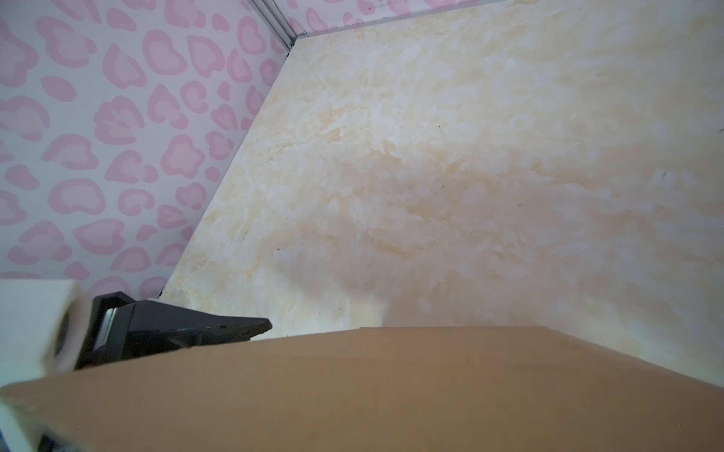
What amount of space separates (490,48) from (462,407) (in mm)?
391

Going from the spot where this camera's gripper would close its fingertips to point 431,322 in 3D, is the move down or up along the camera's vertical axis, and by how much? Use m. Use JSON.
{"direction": "down", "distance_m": 0.040}

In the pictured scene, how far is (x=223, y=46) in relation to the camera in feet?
1.86

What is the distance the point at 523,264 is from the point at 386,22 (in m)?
0.46

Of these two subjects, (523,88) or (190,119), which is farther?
(190,119)

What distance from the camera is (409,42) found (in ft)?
1.33

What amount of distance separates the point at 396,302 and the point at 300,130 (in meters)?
0.35

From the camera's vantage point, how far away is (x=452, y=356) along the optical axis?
0.12 m

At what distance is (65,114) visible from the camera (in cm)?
42.7

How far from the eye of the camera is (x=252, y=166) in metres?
0.51

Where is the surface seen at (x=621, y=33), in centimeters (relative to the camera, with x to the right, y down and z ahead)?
(26.2, -18.2, 25.3)

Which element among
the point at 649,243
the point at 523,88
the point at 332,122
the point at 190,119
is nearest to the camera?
the point at 649,243

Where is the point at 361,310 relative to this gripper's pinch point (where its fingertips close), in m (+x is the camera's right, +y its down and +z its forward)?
(0.003, 0.041, 0.201)

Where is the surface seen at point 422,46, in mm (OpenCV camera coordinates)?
(96, -258, 386)

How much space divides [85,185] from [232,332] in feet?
1.76

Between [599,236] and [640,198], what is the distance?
0.04 m

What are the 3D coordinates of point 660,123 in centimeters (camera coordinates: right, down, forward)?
(25.6, -8.3, 21.5)

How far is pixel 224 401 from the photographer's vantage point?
71 millimetres

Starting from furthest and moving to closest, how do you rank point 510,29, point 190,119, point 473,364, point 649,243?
point 190,119, point 510,29, point 649,243, point 473,364

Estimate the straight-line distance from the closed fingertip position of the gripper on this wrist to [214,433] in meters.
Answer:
0.05

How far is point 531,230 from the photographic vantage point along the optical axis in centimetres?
23.7

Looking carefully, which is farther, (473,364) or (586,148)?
(586,148)

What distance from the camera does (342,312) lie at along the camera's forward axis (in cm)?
30.7

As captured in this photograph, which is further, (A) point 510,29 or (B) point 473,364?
(A) point 510,29

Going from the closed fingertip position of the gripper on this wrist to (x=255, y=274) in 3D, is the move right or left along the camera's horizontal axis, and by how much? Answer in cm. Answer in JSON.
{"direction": "left", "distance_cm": 16.6}

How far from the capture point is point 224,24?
555 mm
